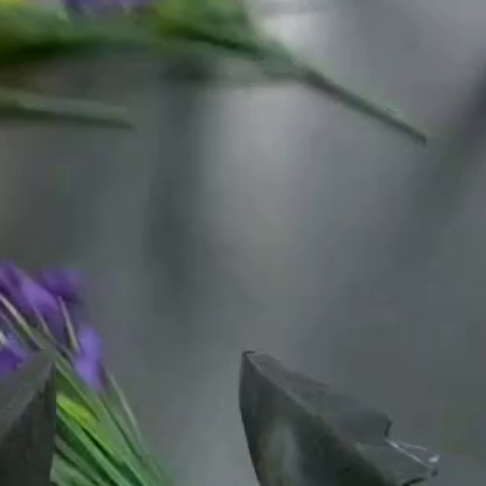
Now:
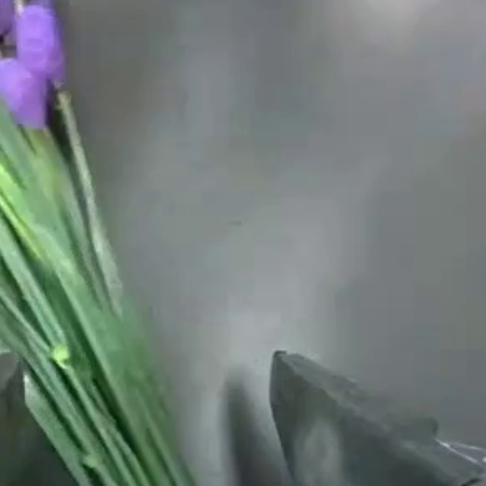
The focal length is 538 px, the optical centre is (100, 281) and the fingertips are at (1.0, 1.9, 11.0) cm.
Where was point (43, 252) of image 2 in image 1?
[116, 451]
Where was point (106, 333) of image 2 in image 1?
out of view
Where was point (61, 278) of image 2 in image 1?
[128, 463]
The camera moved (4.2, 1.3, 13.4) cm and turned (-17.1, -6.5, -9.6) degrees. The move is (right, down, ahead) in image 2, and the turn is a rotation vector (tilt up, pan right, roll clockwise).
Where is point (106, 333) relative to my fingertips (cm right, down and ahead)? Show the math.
Same point in image 1: out of view, so can't triangulate
Depth ≈ 13.2 cm
Right of the camera = (x − centre x) × depth / focal length = (106 − 100) × 13.2 / 538 = 0.1 cm
Down from the camera = (y − centre y) × depth / focal length = (333 − 281) × 13.2 / 538 = 1.3 cm
From the fingertips = (right, down, depth) − fingertips = (0.1, 1.3, 13.2) − (1.0, 1.9, 11.0) = (-0.9, -0.6, 2.2) cm
Between the fingers? no
